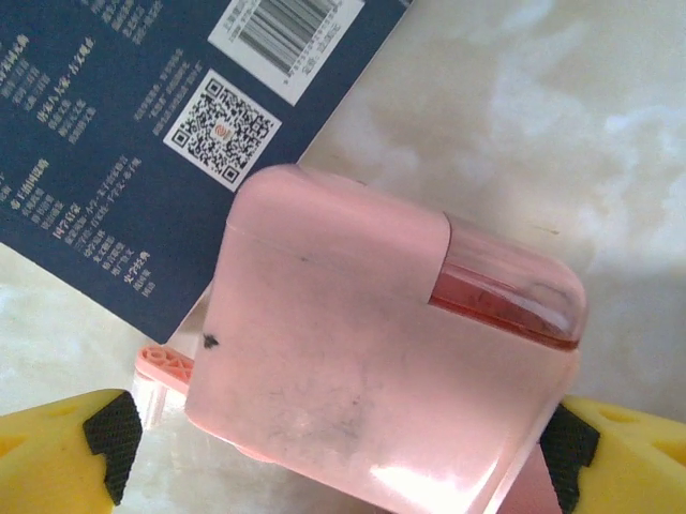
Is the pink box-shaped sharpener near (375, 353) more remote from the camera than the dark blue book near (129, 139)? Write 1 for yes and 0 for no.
0
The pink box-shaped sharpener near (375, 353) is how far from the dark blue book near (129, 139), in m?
0.093 m.
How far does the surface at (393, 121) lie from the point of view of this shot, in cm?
13.0 cm.
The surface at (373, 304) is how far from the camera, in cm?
8.2 cm.
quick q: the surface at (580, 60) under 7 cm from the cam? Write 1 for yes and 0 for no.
0
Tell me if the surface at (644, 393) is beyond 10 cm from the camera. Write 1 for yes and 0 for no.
1
